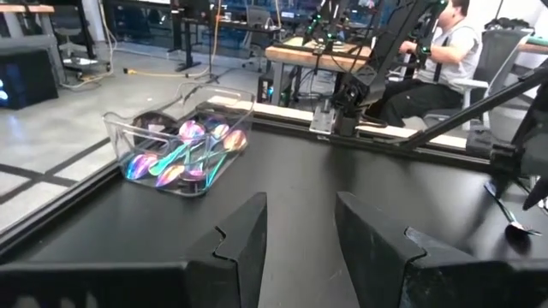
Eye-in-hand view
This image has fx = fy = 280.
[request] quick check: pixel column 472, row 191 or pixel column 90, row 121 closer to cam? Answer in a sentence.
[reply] Of pixel column 472, row 191 and pixel column 90, row 121, the one in front from the camera's view is pixel column 472, row 191.
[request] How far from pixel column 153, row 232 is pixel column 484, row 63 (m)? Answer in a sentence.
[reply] A straight line from pixel column 484, row 63 to pixel column 153, row 232 would be 2.60m long.
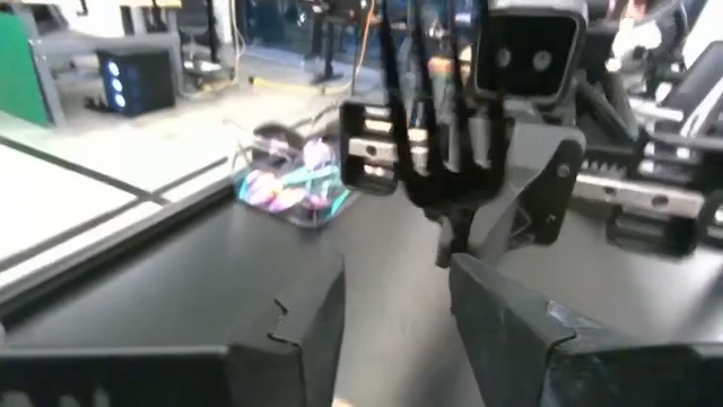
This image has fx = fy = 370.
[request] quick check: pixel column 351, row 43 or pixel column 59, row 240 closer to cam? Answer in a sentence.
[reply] Of pixel column 351, row 43 and pixel column 59, row 240, the one in front from the camera's view is pixel column 59, row 240.
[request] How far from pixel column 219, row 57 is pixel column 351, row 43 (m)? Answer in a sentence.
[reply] A straight line from pixel column 351, row 43 to pixel column 219, row 57 would be 1.48m long.
